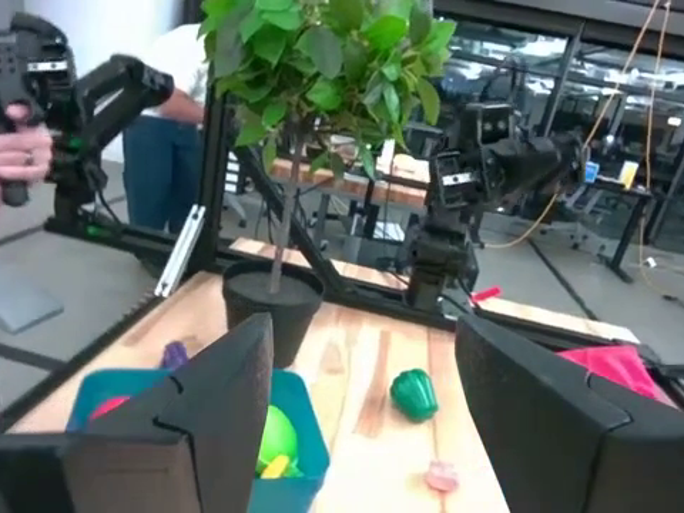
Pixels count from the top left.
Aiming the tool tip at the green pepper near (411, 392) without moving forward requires 7.5 centimeters right and 25.8 centimeters down.
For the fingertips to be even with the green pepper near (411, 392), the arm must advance 31.9 centimeters.
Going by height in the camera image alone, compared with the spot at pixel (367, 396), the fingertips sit higher.
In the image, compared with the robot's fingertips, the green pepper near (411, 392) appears lower.
